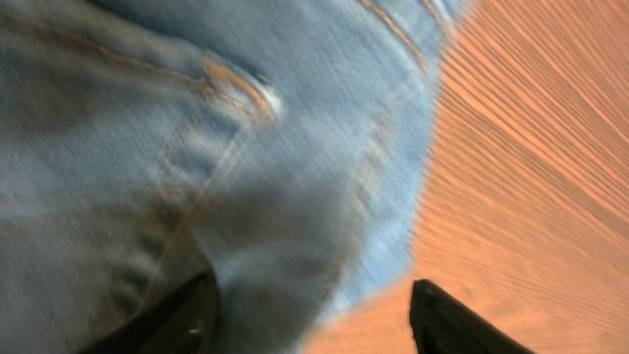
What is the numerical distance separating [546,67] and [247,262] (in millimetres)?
180

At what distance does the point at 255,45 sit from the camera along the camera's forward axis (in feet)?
0.363

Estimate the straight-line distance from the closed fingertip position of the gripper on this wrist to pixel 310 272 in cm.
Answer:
4.3

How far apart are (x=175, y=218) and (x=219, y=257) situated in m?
0.022

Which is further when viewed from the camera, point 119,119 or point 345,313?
point 345,313

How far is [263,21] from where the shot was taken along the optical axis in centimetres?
10.9

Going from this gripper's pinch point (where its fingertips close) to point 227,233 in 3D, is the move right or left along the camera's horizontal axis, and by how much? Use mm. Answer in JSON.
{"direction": "left", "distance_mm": 32}

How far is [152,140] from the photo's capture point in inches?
4.13

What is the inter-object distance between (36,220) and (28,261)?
0.014 metres

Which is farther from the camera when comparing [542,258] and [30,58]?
[542,258]

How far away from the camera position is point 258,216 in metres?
0.122

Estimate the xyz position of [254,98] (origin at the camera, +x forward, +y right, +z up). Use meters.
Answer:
(0.114, -0.022, 0.028)

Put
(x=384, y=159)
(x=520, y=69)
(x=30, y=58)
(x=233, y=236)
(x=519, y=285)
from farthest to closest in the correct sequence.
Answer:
(x=519, y=285) → (x=520, y=69) → (x=384, y=159) → (x=233, y=236) → (x=30, y=58)

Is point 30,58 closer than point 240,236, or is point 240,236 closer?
point 30,58

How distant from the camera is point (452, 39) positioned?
0.140 meters

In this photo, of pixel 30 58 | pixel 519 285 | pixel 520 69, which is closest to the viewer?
pixel 30 58

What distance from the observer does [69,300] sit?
110mm

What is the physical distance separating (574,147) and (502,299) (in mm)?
107

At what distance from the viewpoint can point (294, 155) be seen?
12.2 cm

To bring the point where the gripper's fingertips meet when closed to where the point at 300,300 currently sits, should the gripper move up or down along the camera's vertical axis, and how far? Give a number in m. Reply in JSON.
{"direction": "down", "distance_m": 0.019}

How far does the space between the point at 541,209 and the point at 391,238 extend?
0.373 feet

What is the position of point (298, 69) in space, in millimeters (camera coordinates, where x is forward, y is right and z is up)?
(118, -6, 40)

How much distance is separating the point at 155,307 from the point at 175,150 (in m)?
0.055

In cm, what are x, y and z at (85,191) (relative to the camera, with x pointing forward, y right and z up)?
(10.3, -7.5, -0.4)

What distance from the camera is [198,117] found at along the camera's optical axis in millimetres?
109

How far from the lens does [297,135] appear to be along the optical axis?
0.396 feet

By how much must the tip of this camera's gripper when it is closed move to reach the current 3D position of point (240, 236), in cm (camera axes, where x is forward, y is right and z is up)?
(2.6, -2.8, 1.1)
